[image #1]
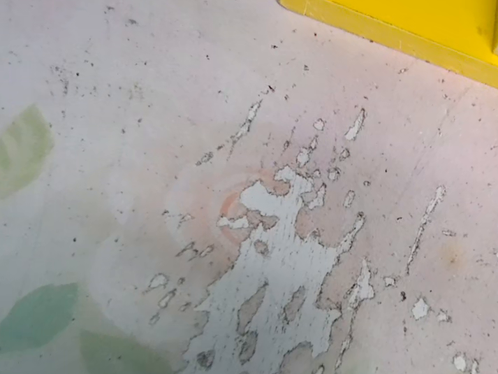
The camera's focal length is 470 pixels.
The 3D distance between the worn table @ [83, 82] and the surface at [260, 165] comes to 0.068m.
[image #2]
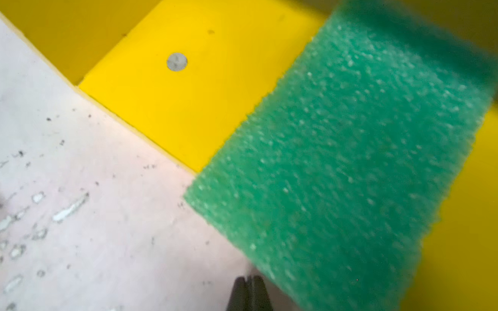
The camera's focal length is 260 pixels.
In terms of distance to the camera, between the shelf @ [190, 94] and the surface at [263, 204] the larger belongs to the shelf @ [190, 94].
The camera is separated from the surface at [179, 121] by 0.113m.
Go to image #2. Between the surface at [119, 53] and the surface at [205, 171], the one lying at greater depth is the surface at [119, 53].
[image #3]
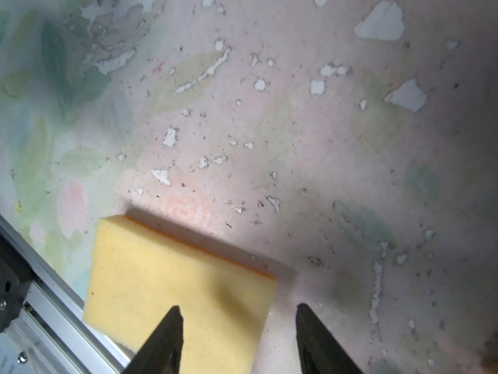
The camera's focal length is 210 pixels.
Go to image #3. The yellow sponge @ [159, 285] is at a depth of 0.121m.
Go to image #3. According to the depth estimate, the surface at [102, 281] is 0.129m from the camera.
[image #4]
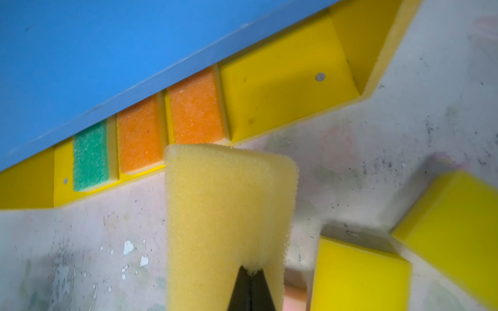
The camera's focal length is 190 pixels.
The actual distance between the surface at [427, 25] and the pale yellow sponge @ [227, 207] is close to 0.269m.
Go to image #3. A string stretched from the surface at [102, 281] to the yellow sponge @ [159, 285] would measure 0.043m.
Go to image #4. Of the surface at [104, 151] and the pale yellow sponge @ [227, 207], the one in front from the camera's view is the pale yellow sponge @ [227, 207].
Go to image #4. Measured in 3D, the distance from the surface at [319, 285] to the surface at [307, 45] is 0.236m.
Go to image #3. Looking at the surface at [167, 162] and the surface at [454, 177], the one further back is the surface at [167, 162].
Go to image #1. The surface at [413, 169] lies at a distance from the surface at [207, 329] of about 0.104m.
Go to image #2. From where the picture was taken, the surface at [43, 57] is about 0.100m away.
